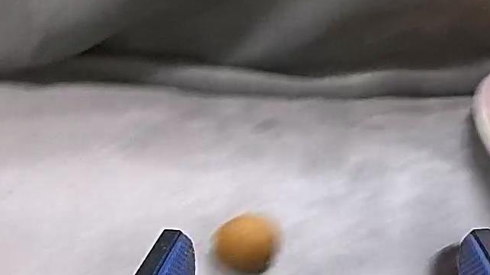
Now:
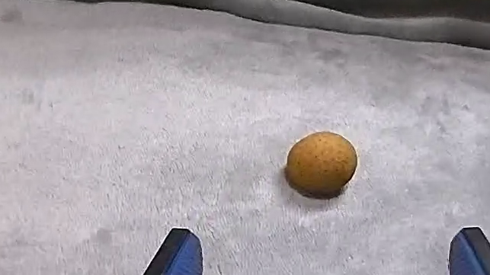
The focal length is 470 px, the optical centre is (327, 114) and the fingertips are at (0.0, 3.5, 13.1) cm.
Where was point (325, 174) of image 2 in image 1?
[248, 256]
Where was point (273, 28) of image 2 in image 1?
[211, 101]
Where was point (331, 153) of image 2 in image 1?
[254, 235]
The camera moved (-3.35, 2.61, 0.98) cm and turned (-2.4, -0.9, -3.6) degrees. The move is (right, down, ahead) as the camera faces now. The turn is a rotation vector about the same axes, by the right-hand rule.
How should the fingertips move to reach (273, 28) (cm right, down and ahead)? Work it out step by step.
In image 1: (211, 101)
Lens distortion: small
Corrected for the turn = (211, 101) rotated by (2.4, 0.9, 3.6) degrees = (220, 74)
Disparity in x = 220 − 273 = -53 px
Pixels from centre = 220 − 327 = -107 px
Depth = (focal length × move right − pixels from centre × move ahead) / disparity = (470 × (-3.35) − (-107) × 0.98) / (-53) = (-1574.5 − (-104.86)) / (-53) = -1469.64 / (-53) = 27.7 cm
Right of the camera = (x − centre x) × depth / focal length = (273 − 327) × 27.7 / 470 = -3.2 cm
Down from the camera = (y − centre y) × depth / focal length = (28 − 114) × 27.7 / 470 = -5.1 cm
Offset = (right, down, depth) − fingertips = (-3.2, -5.1, 27.7) − (0.0, 3.5, 13.1) = (-3.2, -8.6, 14.6) cm
Is that point where the fingertips would close? no
